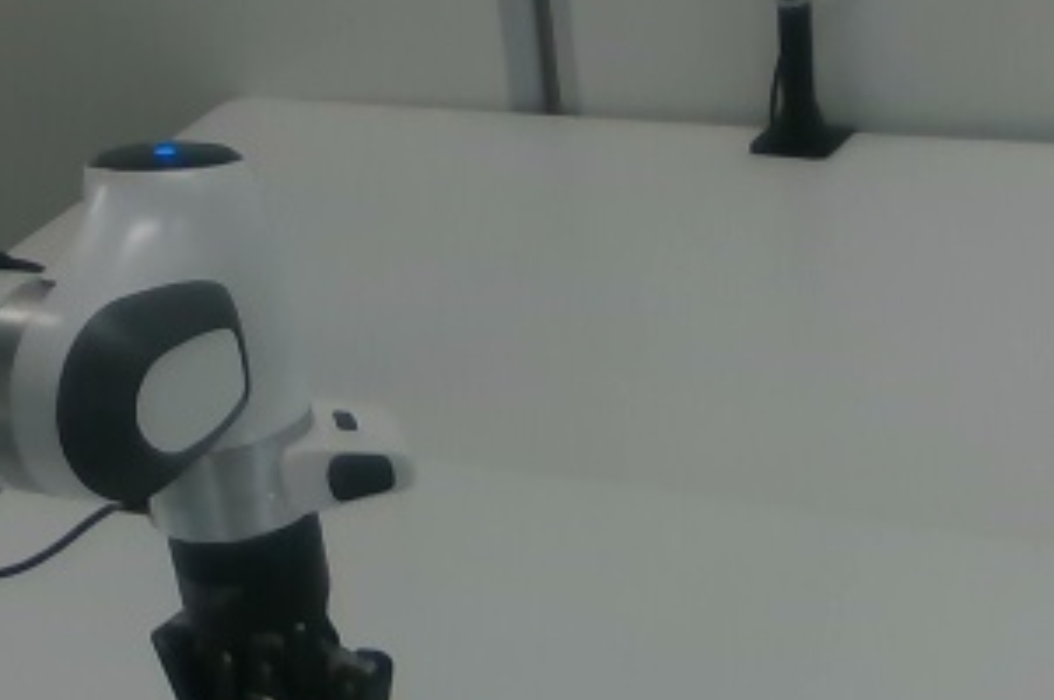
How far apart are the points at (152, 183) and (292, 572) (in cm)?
20.4
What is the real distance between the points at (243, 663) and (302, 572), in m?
0.071
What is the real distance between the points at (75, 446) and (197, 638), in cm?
22.4
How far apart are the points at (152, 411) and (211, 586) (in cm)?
14.9
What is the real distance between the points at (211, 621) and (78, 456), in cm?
16.8
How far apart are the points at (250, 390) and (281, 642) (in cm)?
14.1
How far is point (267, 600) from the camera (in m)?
1.018
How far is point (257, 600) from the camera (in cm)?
101.7
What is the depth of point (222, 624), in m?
1.025
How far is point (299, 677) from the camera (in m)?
1.051
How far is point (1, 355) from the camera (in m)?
0.879
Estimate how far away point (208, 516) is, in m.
0.988
